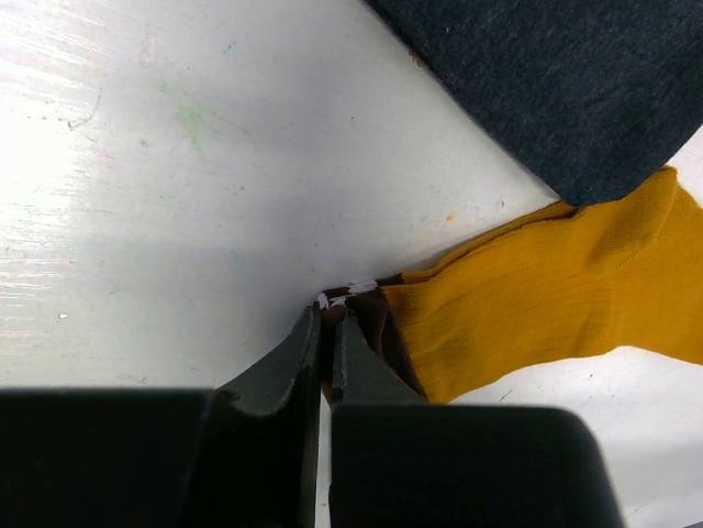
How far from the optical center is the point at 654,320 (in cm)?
22.5

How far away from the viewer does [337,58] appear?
0.116 m

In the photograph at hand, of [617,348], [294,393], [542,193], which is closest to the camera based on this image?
[294,393]

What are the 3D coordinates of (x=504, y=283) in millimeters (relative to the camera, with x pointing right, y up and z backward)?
(64, -7, -176)

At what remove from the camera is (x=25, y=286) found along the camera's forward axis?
0.115 metres

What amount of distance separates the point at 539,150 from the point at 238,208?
101 millimetres

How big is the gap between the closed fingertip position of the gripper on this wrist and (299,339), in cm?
4.0

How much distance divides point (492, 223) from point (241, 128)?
0.099 m

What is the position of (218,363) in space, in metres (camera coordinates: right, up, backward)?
(-0.046, -0.034, -0.149)

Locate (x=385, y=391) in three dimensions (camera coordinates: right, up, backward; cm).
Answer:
(0.6, -2.3, -7.9)

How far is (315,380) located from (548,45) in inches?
4.73

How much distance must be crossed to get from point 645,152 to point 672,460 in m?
0.345

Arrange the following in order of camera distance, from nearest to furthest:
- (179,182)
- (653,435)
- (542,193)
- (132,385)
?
(179,182) → (132,385) → (542,193) → (653,435)

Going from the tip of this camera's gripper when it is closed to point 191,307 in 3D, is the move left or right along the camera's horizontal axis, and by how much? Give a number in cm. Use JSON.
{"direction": "left", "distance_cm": 4.4}

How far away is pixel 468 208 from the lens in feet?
0.513

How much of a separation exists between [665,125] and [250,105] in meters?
0.142

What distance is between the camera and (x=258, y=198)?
12.7cm

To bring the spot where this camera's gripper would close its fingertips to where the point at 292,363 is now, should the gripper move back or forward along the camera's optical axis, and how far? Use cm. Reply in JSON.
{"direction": "back", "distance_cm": 5.6}

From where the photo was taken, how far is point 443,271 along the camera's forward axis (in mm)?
160

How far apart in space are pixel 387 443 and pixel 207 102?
10.3cm

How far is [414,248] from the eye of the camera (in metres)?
0.156

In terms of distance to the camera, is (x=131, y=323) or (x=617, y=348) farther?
(x=617, y=348)

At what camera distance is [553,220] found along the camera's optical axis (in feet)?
0.550

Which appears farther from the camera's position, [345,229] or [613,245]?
[613,245]

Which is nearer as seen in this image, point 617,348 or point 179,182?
point 179,182

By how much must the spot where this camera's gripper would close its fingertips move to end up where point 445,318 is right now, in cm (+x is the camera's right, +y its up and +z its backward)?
(4.4, -0.3, -2.2)

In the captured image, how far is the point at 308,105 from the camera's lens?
119mm
